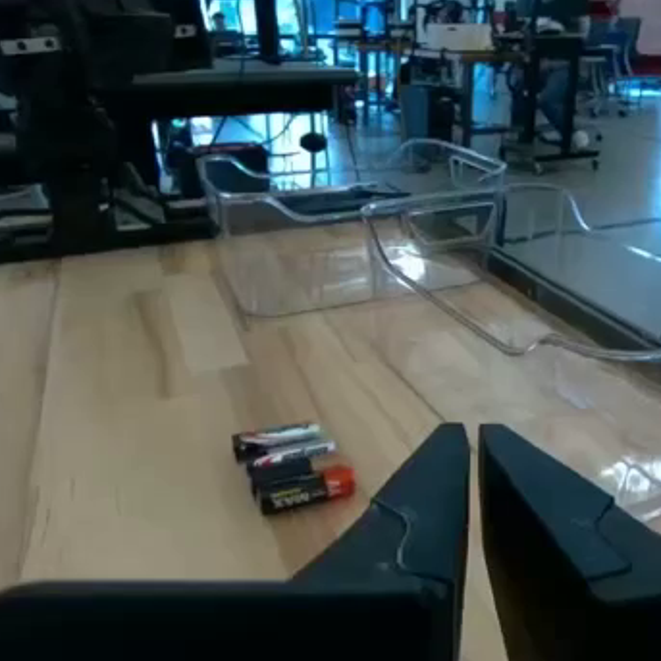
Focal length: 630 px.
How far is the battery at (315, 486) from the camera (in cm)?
31.5
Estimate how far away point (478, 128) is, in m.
4.784
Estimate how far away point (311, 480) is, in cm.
31.9
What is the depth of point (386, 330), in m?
0.496
